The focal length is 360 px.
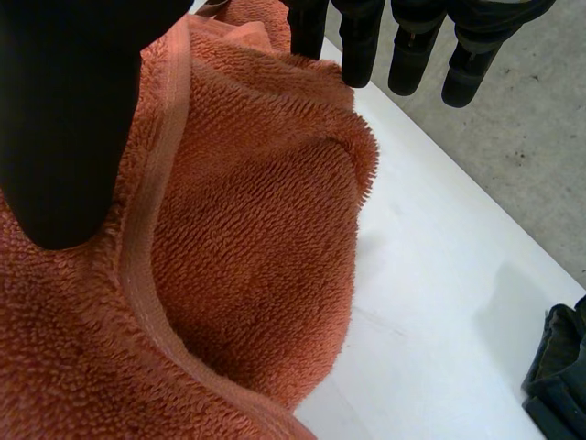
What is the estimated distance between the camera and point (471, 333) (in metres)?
0.272

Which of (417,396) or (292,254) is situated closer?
(292,254)

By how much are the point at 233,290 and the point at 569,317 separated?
361mm

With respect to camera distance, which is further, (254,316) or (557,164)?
(557,164)

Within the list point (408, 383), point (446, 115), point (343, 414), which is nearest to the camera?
point (343, 414)

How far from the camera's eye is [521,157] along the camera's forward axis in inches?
22.49

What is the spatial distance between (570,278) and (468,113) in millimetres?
305

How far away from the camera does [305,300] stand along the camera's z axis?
12.4 cm

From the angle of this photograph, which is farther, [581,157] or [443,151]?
[443,151]

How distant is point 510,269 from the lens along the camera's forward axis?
1.347 feet

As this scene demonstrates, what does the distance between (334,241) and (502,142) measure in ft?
1.886

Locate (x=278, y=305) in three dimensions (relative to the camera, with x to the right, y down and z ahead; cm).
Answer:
(-0.4, 3.0, 12.3)

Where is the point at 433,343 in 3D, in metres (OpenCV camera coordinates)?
(0.096, 0.084, 0.240)

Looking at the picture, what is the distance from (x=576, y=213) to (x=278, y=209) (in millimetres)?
597

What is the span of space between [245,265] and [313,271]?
0.078 feet

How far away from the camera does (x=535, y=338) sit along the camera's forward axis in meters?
0.324

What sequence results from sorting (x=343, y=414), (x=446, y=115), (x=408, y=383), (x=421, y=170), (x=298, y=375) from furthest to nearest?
(x=446, y=115) > (x=421, y=170) > (x=408, y=383) > (x=343, y=414) > (x=298, y=375)

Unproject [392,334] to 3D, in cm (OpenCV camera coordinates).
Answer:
(6.4, 7.3, 22.4)

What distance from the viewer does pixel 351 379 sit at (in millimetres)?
184

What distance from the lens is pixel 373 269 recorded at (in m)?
0.258

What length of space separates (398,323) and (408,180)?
0.745 ft

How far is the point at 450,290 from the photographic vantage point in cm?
29.9

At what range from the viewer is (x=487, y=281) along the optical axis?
350 millimetres
